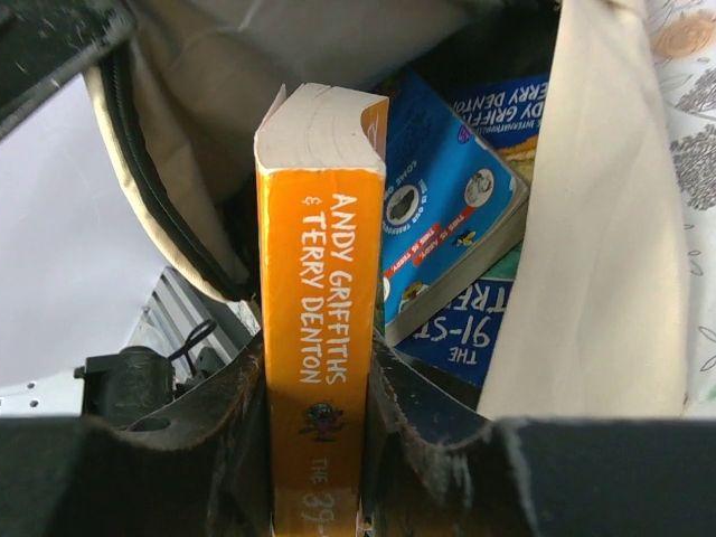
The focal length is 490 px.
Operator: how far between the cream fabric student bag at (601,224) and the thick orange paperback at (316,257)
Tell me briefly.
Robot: 22.0 centimetres
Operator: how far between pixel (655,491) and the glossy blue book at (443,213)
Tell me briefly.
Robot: 27.6 centimetres
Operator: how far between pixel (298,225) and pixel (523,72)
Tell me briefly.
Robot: 30.8 centimetres
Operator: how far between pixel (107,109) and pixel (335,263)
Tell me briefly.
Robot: 13.6 centimetres
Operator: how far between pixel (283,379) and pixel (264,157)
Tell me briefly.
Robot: 4.3 centimetres
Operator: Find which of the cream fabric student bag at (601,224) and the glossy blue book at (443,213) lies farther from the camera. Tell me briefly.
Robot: the glossy blue book
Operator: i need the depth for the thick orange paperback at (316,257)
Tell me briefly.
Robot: Depth: 8.6 centimetres.
